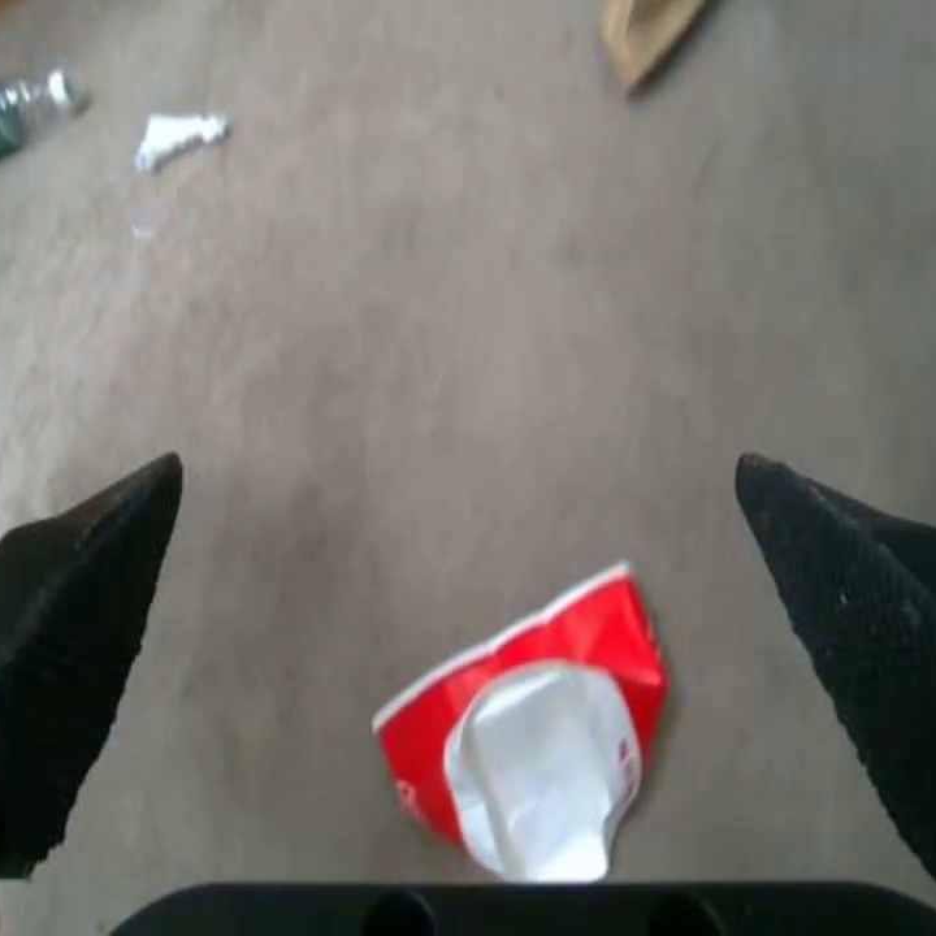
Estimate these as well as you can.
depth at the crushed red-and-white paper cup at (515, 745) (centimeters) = 30
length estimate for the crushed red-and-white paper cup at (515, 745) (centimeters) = 13
